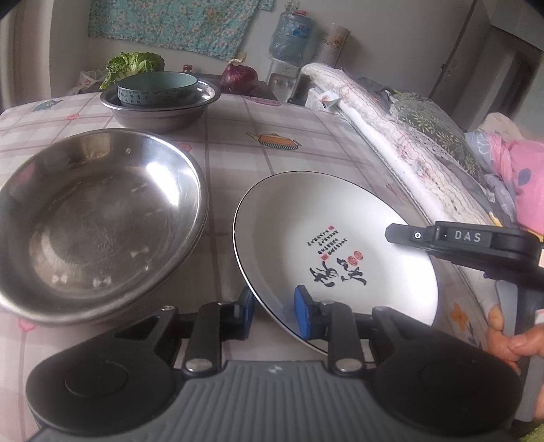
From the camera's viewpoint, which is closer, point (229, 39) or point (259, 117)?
point (259, 117)

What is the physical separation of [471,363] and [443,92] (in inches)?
111.59

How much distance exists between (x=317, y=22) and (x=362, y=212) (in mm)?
1993

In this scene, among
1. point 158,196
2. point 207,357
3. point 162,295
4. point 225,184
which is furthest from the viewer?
point 225,184

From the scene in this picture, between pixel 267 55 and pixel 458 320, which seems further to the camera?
pixel 267 55

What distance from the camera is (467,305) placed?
230mm

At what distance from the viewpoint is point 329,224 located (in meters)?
0.21

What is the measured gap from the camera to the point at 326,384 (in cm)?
5.4

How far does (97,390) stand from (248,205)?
0.502ft

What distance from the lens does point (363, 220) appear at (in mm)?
219

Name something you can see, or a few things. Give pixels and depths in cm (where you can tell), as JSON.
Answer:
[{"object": "large steel bowl", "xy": [102, 218], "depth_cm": 17.7}, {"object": "teal bowl", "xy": [158, 90]}, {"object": "white plate", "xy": [333, 218], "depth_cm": 21.5}, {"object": "green cabbage", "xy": [134, 65], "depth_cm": 44.3}, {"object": "checked tablecloth", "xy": [272, 119], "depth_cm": 39.7}]

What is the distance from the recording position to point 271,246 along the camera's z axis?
181mm

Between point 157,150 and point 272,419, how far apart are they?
0.23 metres

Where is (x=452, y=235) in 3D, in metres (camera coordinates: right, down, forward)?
(0.137, 0.003, 0.161)

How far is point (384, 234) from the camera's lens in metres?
0.22

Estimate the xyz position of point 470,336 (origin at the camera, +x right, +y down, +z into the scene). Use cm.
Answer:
(21.6, 11.6, 19.9)

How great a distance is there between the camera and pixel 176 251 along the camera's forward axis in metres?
0.15

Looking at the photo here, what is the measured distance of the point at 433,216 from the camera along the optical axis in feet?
1.12
